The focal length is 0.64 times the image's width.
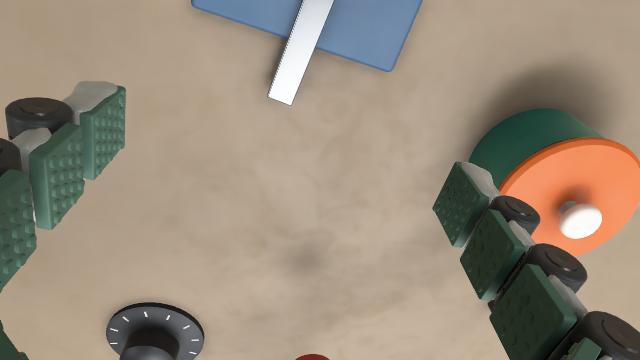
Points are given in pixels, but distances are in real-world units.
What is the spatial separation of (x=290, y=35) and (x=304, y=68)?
0.081 ft

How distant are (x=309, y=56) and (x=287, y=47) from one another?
17 millimetres

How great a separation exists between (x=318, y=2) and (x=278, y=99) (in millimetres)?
73

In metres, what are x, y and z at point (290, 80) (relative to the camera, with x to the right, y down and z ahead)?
(-0.021, -0.072, 0.301)

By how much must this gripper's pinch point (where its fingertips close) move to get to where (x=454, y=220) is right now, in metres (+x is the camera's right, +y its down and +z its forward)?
(0.057, 0.024, -0.003)

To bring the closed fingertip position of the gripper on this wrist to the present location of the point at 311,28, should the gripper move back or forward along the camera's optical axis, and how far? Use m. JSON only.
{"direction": "forward", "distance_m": 0.134}

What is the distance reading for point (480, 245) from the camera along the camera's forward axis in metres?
0.13

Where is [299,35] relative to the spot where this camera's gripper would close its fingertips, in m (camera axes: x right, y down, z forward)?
(-0.005, -0.090, 0.136)

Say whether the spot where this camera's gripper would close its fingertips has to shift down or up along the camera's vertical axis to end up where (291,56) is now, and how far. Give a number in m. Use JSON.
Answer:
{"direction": "up", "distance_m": 0.077}

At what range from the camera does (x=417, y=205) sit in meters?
0.39

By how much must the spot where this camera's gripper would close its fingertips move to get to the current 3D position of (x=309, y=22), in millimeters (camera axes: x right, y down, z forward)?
(2, -97, 132)

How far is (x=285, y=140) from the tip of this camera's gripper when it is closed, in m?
0.20

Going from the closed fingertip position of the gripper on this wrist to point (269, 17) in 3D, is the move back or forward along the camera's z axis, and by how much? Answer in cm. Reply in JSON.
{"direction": "forward", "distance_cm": 13.4}

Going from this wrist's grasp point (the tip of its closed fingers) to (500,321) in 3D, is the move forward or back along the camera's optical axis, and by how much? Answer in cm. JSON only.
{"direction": "back", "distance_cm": 3.5}

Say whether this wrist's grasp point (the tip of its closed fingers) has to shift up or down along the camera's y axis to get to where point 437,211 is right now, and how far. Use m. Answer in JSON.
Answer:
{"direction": "down", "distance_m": 0.022}

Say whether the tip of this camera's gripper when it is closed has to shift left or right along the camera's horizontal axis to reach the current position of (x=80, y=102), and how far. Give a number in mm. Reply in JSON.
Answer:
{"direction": "left", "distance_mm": 58}

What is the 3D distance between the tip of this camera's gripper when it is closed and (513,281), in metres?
0.08

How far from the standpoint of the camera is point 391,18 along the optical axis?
0.944 ft

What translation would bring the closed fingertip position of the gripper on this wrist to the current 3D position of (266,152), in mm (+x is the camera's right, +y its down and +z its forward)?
(-36, -14, 200)

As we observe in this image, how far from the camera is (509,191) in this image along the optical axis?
0.30 metres
